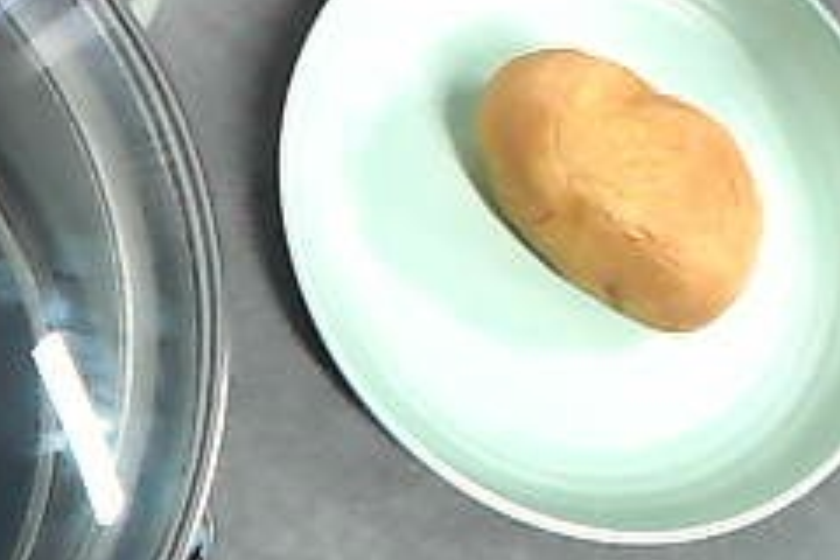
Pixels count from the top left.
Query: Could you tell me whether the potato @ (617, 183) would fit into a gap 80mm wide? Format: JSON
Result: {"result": true}
